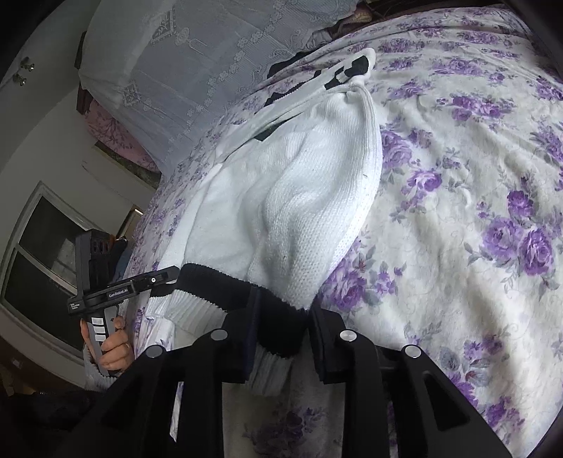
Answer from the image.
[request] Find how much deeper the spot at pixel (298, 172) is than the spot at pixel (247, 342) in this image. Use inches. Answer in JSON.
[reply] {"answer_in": 3.4}
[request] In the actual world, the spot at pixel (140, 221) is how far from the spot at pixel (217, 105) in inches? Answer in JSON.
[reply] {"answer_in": 29.9}
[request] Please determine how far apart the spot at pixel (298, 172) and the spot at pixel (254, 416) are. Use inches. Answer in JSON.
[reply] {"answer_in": 6.6}
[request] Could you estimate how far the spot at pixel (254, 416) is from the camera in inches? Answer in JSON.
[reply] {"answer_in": 3.5}
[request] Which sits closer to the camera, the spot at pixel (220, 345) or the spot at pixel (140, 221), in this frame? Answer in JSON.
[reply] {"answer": "spot at pixel (220, 345)"}
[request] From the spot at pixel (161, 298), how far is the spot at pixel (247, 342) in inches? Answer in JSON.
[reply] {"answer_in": 8.3}
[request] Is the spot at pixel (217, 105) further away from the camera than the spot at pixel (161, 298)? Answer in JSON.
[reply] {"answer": true}
